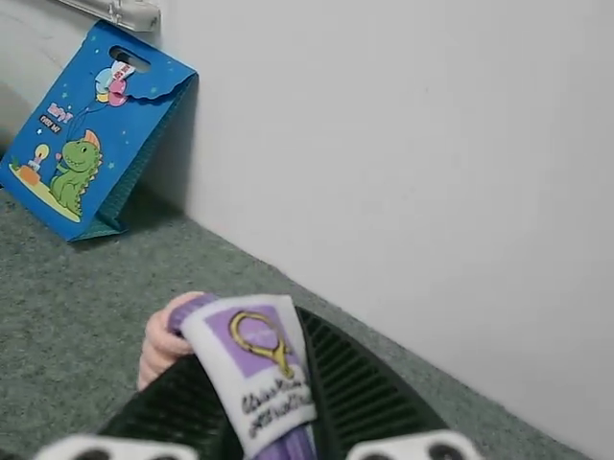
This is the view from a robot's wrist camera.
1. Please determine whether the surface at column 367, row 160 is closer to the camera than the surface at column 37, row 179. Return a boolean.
true
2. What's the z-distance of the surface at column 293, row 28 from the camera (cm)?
From where the picture was taken, the surface at column 293, row 28 is about 47.4 cm away.
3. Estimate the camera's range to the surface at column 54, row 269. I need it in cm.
From where the picture was taken, the surface at column 54, row 269 is about 51.2 cm away.
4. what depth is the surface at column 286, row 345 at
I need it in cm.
From the viewpoint of this photo, the surface at column 286, row 345 is 10.3 cm away.
